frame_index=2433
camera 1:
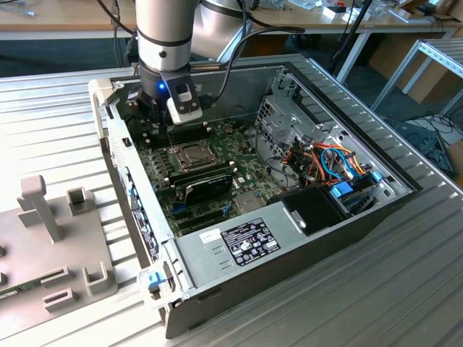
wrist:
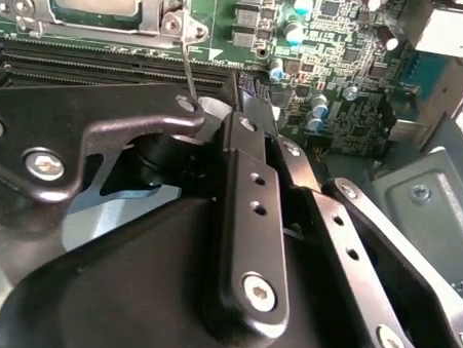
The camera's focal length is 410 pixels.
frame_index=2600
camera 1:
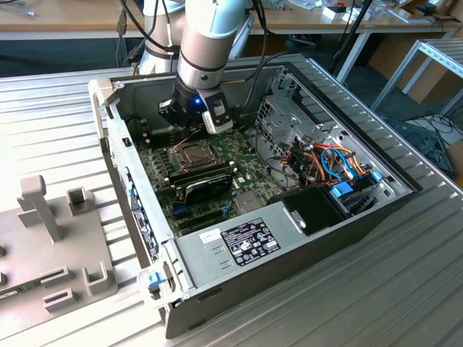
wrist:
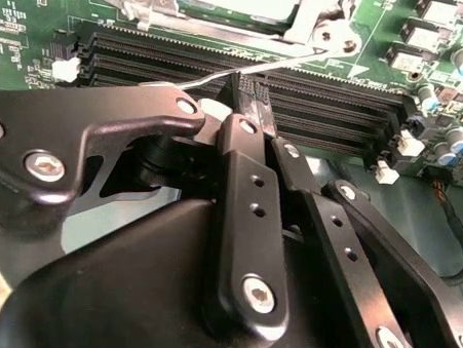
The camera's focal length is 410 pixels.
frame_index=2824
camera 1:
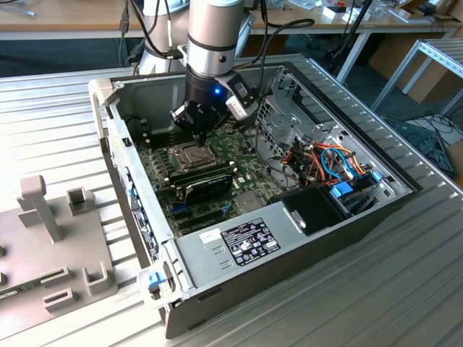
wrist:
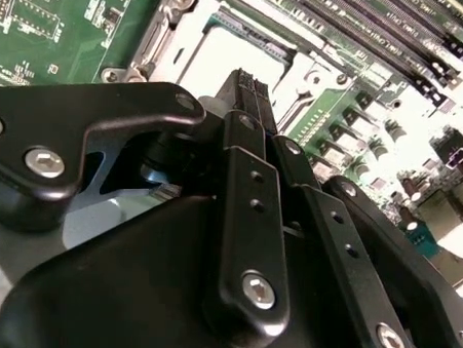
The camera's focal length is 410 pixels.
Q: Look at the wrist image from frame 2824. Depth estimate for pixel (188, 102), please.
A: 121 mm
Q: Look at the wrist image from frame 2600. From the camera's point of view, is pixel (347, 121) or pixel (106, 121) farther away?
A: Pixel (347, 121)
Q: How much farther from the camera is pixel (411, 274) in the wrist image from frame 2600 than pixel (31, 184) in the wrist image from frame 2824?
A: 39 mm
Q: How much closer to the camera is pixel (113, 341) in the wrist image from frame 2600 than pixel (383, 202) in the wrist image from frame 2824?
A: 185 mm
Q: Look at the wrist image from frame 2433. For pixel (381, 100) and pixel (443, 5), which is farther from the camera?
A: Pixel (381, 100)
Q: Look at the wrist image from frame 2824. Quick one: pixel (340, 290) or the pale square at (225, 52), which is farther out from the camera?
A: The pale square at (225, 52)
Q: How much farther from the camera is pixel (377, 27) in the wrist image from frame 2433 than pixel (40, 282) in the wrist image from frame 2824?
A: 135 mm
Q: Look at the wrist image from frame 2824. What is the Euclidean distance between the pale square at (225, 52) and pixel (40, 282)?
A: 143 mm
